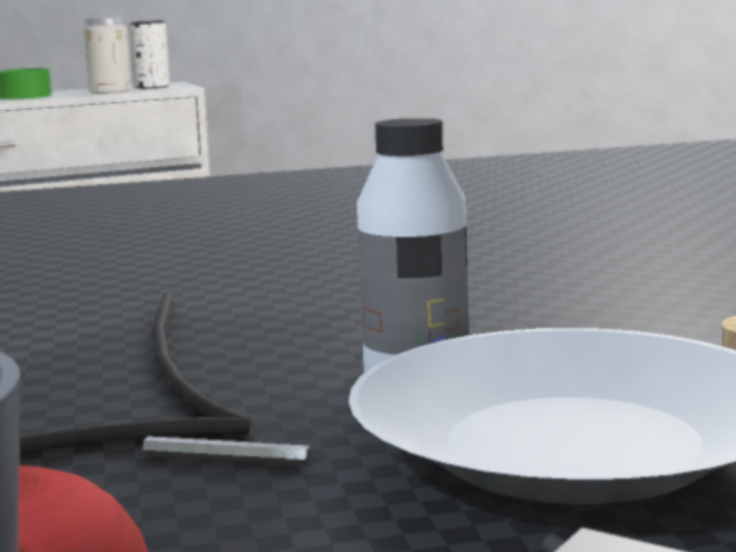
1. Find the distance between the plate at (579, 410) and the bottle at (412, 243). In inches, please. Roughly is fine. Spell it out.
four inches
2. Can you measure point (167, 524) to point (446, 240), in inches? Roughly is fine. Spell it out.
seven inches
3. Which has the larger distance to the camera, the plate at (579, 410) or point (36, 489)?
the plate at (579, 410)
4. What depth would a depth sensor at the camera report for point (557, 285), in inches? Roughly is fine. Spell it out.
twenty-nine inches
